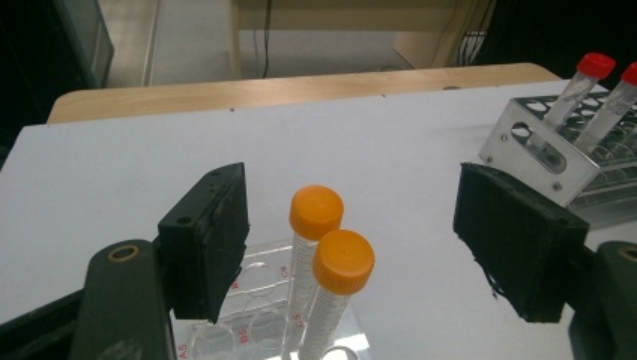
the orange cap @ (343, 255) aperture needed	0.019 meters
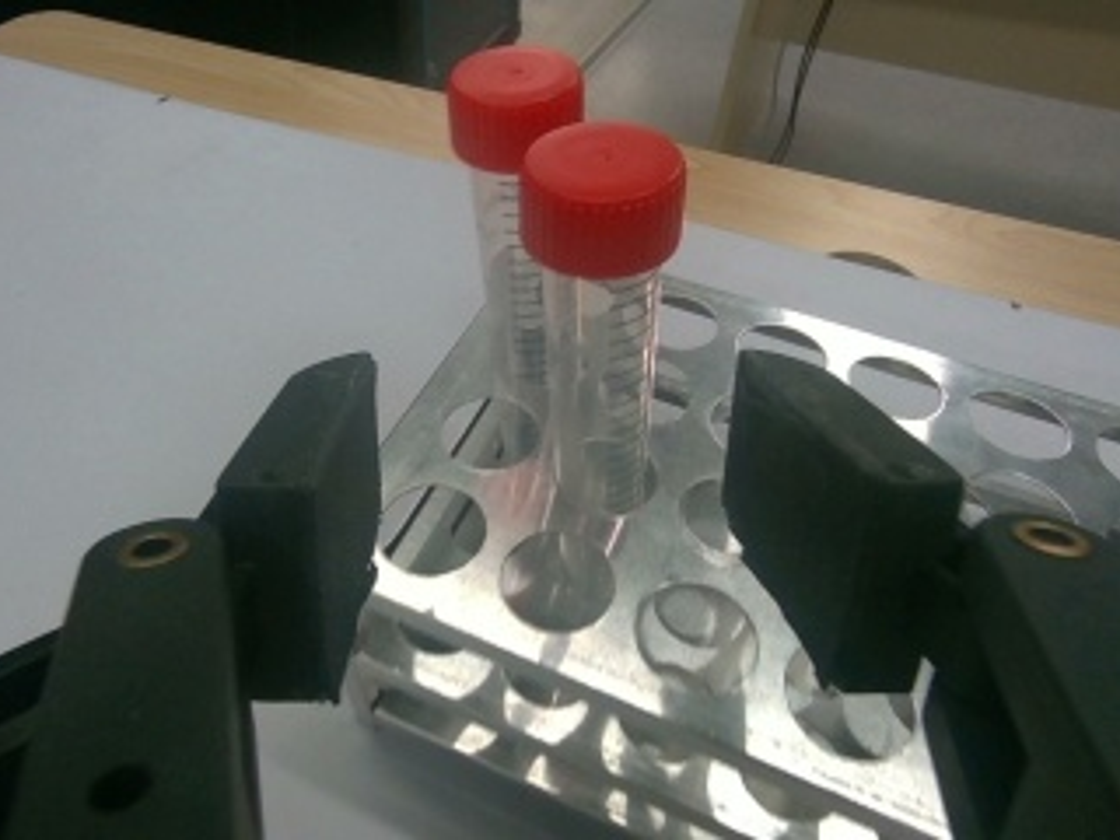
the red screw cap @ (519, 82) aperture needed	0.020 meters
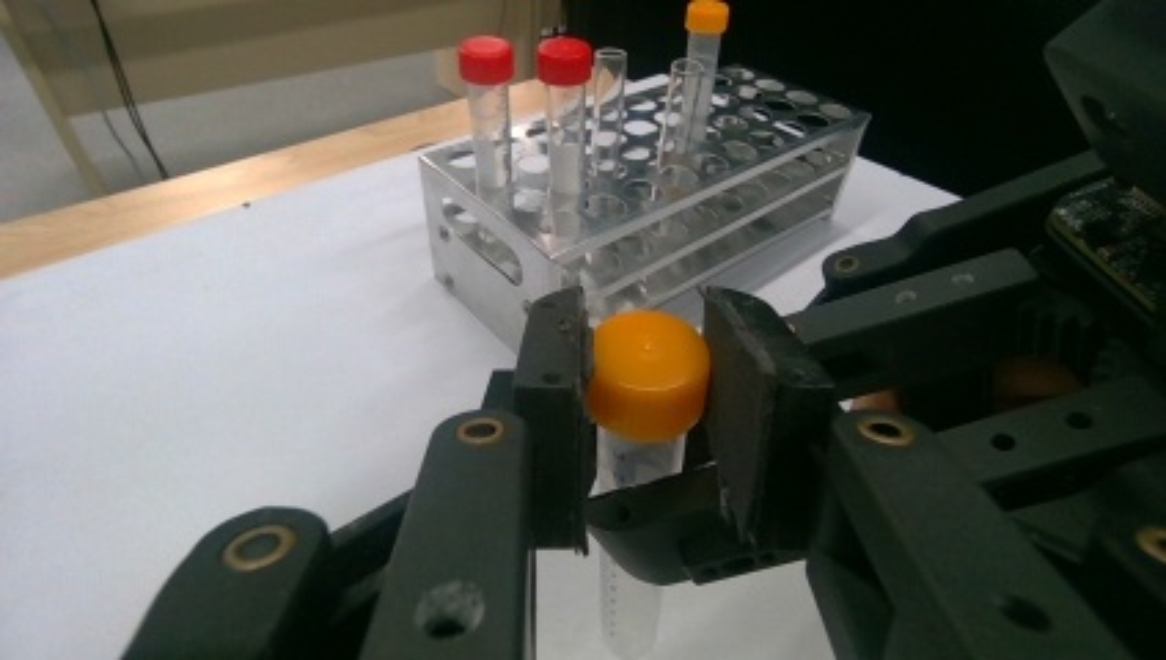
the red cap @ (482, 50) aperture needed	0.020 meters
